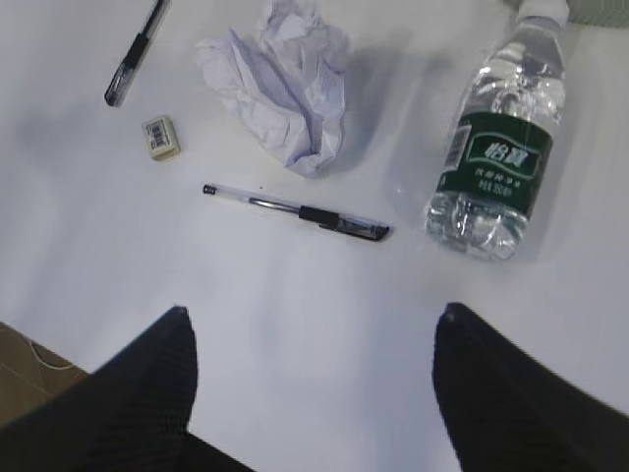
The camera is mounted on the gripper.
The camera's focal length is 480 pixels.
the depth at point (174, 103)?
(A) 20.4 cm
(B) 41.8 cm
(B) 41.8 cm
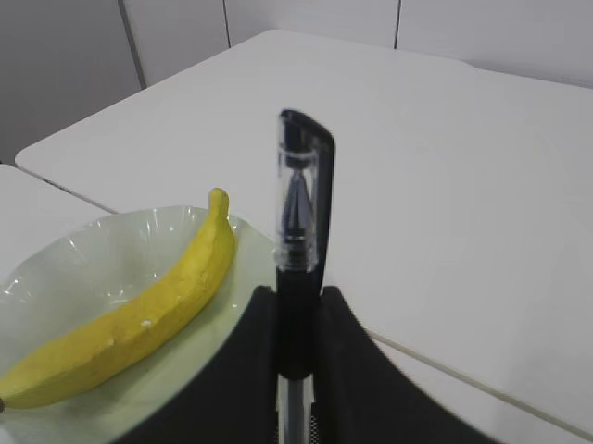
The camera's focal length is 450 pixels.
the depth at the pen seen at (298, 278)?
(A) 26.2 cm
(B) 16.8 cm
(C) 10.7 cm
(C) 10.7 cm
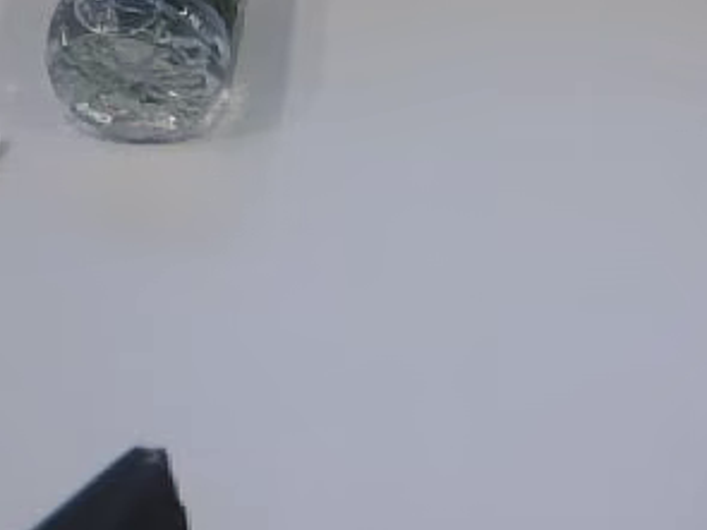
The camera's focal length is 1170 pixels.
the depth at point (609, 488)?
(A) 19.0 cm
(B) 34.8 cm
(B) 34.8 cm
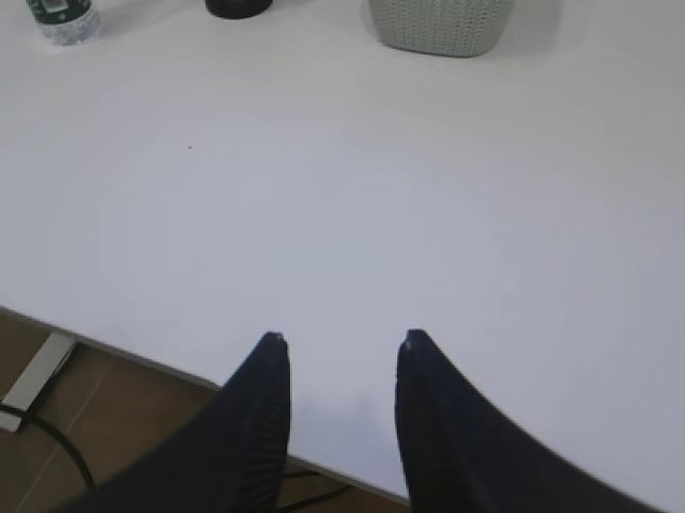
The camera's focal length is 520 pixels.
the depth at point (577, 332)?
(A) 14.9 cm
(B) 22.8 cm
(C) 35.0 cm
(C) 35.0 cm
